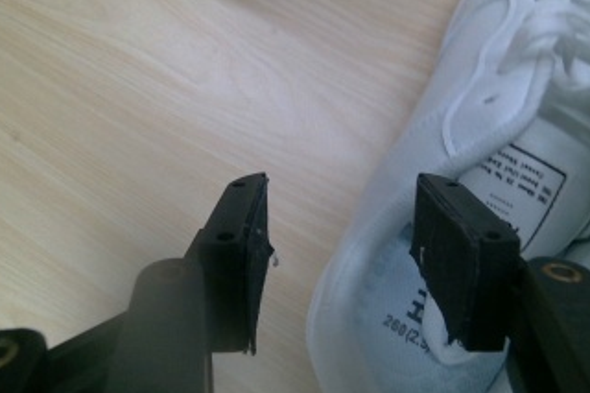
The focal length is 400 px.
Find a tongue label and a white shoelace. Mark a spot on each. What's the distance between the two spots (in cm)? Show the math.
Tongue label: at (515, 183), depth ≈ 14.8 cm
White shoelace: at (578, 21), depth ≈ 15.1 cm
Offset in the image plane ≈ 6.7 cm
Depth offset = 15.1 - 14.8 = 0.3 cm
Total distance = √(offset in the image plane² + depth offset²) = √(6.7² + 0.3²) = 6.7 cm
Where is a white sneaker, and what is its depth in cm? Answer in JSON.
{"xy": [550, 93], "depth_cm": 14.6}
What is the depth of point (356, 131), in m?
0.220
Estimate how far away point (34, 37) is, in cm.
24.1
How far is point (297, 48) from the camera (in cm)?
22.9
